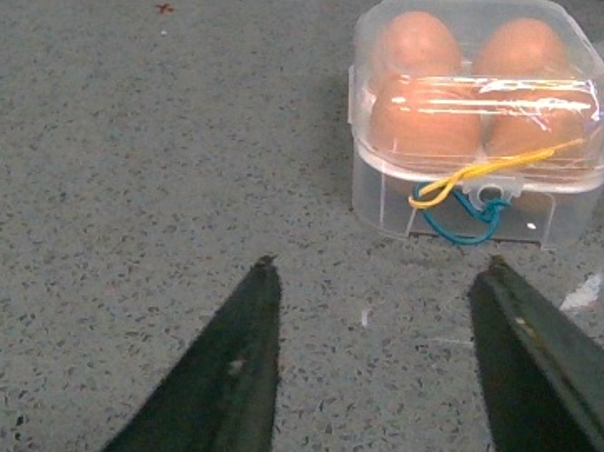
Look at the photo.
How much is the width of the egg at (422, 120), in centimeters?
roughly 4.0 cm

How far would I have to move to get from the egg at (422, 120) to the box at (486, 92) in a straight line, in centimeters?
roughly 2.5 cm

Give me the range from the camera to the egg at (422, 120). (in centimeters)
roughly 23.5 cm

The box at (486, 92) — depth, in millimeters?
roughly 235 mm

